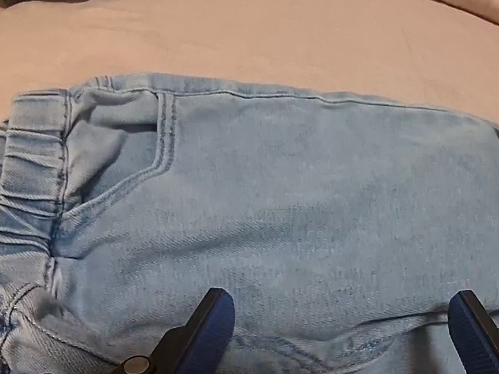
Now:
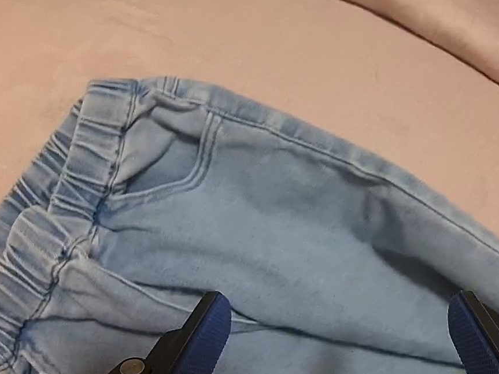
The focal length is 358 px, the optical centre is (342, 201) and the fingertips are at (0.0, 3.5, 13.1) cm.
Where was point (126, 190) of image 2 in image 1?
[82, 200]
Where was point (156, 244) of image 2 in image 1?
[142, 252]
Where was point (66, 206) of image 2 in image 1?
[10, 239]
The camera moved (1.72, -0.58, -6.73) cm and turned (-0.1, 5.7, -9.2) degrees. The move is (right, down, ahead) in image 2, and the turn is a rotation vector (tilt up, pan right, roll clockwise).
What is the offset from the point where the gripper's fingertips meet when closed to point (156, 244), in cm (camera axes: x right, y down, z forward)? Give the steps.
In image 1: (142, 252)
Lens distortion: large, but it mostly cancels out here
With the camera's turn undone = (142, 252) rotated by (0.1, -5.7, 9.2) degrees = (86, 217)
Parallax in x = 86 - 156 = -70 px
Pixels from centre = 86 - 342 = -256 px
Depth = (focal length * move right - pixels from centre * move ahead) / parallax = (358 * 1.72 - (-256) * (-6.73)) / (-70) = (615.76 - 1722.88) / (-70) = -1107.12 / (-70) = 15.8 cm
Right of the camera ≈ -9.2 cm
Down from the camera ≈ 2.1 cm
Offset = (right, down, depth) - fingertips = (-9.2, 2.1, 15.8) - (0.0, 3.5, 13.1) = (-9.2, -1.4, 2.7) cm
Between the fingers? no
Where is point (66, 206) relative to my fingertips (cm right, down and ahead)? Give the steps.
In image 1: (10, 239)
Lens distortion: too large to triangulate
Estimated depth ≈ 14.1 cm
Right of the camera ≈ -13.9 cm
Down from the camera ≈ 0.2 cm
Offset = (right, down, depth) - fingertips = (-13.9, 0.2, 14.1) - (0.0, 3.5, 13.1) = (-13.9, -3.3, 1.0) cm
Between the fingers? no
